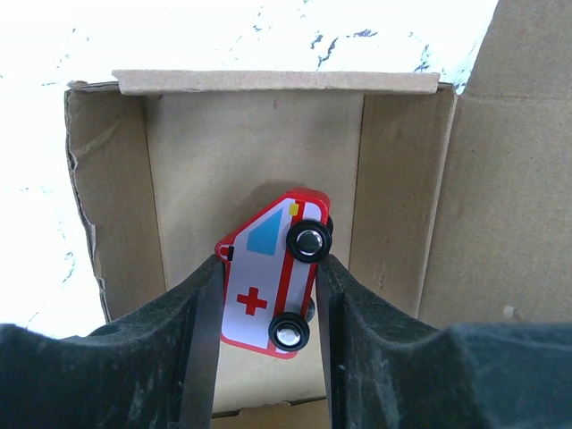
Prompt: How far back from the lens is the spot at pixel [491, 109]?
Response: I'd estimate 10.5 cm.

Prompt: Of the spot at pixel [365, 256] and the spot at pixel [46, 82], is the latter farther from the camera? (yes/no)
Response: no

Prompt: Any idea how far the spot at pixel [9, 175] is from the spot at pixel [365, 256]?
Response: Roughly 15.2 cm.

Prompt: Is the spot at pixel [332, 138] or the spot at pixel [127, 201] the nearer one?
Response: I'd say the spot at pixel [127, 201].

Prompt: What's the camera's distance to the spot at pixel [9, 175]?
Response: Maybe 13.5 cm.

